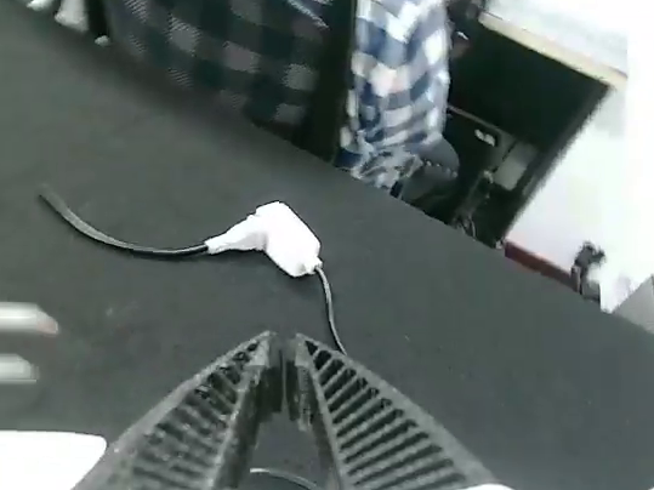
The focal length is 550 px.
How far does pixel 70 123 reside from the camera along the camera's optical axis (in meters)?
0.42

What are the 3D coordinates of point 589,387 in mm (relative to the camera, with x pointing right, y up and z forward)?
(179, -98, 379)

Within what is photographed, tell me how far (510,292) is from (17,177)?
14.22 inches

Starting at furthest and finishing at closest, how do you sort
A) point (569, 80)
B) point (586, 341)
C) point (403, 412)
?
point (569, 80)
point (586, 341)
point (403, 412)

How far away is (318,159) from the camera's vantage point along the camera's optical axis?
19.36 inches

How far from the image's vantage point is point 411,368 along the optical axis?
342 mm

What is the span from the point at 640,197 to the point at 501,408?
1.19 meters

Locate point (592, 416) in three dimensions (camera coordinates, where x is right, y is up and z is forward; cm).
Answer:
(17.3, -11.2, 36.0)

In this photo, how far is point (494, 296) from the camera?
0.42 meters

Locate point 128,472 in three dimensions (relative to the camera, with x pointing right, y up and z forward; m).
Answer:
(-0.030, -0.034, 0.082)

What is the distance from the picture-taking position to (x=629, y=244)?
1.38 meters

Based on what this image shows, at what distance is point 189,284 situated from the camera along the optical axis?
0.34 metres

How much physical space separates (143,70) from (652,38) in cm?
108.2

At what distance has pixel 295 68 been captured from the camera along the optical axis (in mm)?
491

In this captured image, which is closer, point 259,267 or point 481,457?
point 481,457

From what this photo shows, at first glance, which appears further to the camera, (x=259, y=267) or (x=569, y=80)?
(x=569, y=80)

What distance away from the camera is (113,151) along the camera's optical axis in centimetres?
41.0

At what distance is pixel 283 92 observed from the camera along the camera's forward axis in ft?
1.68

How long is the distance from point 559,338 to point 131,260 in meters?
0.31

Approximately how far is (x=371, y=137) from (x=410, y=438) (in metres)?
0.47

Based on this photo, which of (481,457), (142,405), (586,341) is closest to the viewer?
(142,405)

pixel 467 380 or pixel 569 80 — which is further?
pixel 569 80

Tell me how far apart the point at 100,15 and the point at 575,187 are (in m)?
1.19
